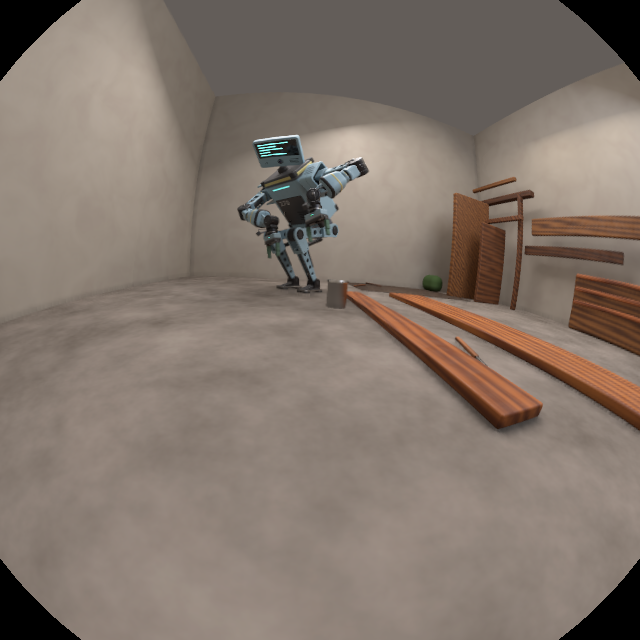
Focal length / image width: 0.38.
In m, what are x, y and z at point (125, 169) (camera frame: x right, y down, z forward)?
(-1.505, -1.164, 1.162)

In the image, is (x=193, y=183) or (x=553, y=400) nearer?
(x=553, y=400)

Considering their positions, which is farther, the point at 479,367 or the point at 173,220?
the point at 173,220

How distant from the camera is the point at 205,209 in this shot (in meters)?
2.580

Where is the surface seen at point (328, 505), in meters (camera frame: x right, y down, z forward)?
(0.008, 0.175, 0.180)

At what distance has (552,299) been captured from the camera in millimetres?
1664

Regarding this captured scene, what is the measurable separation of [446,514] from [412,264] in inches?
123.89

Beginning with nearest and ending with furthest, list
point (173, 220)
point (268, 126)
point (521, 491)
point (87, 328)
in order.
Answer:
point (521, 491) → point (87, 328) → point (173, 220) → point (268, 126)

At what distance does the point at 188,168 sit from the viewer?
2166 mm

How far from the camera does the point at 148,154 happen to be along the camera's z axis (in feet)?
4.507

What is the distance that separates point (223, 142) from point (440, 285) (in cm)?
337.0

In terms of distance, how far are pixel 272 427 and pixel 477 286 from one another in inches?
105.54

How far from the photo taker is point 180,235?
2.360 m

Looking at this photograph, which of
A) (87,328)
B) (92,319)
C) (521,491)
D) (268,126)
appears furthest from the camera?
(268,126)

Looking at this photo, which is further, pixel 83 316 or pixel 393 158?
pixel 393 158

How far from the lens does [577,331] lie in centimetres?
117.9

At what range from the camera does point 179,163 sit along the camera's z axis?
1937 millimetres

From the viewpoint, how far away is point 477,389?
35.1cm

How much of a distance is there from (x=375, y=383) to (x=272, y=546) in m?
0.345

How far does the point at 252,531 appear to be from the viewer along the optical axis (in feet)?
0.467

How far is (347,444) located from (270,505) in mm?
127

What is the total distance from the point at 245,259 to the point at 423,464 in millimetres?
2901

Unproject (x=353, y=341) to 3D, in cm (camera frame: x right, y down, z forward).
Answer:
(9.6, 6.2, 68.2)
